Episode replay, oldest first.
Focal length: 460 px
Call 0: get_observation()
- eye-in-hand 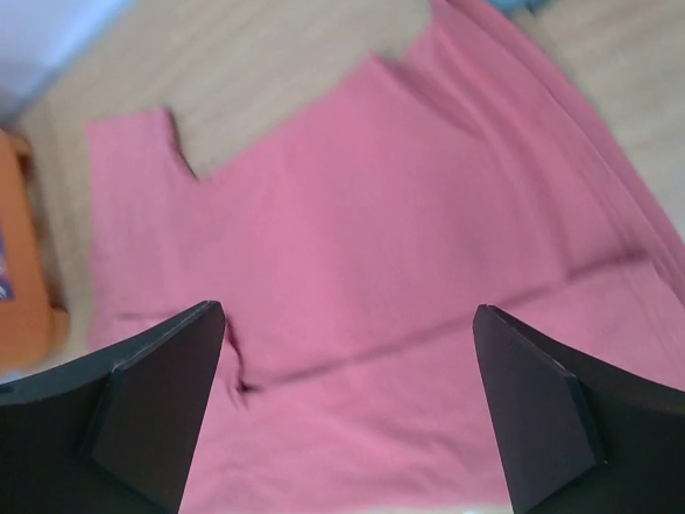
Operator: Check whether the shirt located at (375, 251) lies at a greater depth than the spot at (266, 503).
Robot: no
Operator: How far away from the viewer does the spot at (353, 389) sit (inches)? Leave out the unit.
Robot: 15.7
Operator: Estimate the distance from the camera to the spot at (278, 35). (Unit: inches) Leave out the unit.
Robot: 16.9
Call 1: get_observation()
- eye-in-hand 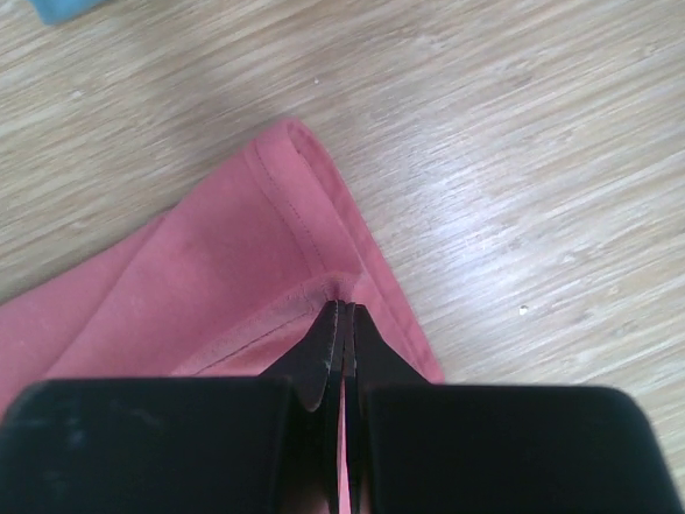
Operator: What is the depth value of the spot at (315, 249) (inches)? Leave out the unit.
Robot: 8.3
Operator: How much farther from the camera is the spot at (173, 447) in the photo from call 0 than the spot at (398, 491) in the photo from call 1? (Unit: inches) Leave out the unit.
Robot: 3.2
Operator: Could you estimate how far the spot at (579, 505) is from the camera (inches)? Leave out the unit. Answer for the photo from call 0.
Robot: 3.2
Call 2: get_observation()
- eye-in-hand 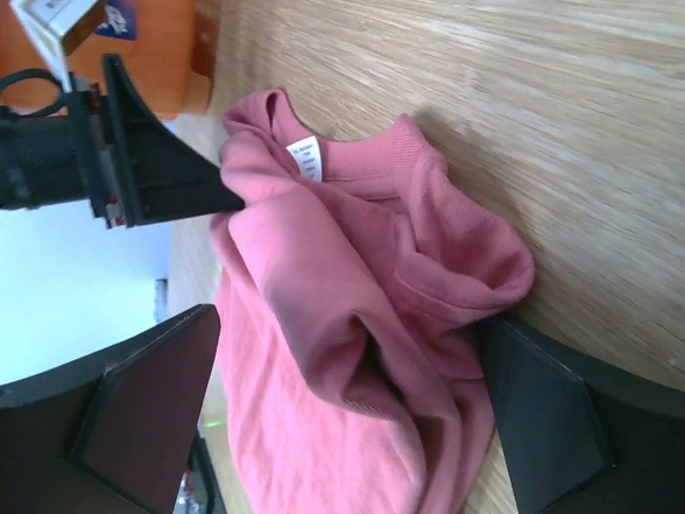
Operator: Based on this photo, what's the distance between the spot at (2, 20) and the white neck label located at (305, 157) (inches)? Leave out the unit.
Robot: 10.7
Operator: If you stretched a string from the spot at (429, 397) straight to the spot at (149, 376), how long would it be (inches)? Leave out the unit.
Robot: 3.1
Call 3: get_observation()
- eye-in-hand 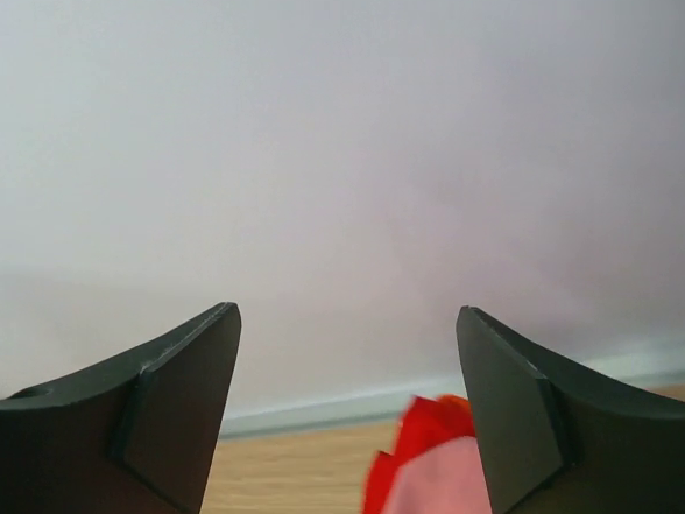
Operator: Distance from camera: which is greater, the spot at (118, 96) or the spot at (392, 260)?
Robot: spot at (392, 260)
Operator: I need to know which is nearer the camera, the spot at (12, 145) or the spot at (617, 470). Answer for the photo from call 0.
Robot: spot at (617, 470)
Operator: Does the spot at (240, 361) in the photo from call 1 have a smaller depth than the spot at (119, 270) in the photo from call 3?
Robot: yes
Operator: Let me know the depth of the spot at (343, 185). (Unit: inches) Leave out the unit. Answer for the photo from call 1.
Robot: 8.4
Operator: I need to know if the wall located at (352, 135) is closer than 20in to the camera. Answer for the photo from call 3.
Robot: yes
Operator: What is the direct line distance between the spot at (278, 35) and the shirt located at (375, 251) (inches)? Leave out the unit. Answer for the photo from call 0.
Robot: 8.9
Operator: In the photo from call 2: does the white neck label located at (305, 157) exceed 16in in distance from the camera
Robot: no
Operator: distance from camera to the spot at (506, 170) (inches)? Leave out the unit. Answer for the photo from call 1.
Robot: 8.6
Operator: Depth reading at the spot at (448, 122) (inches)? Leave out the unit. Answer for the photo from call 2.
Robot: 6.4
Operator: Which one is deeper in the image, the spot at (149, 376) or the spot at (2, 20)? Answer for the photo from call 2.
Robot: spot at (2, 20)
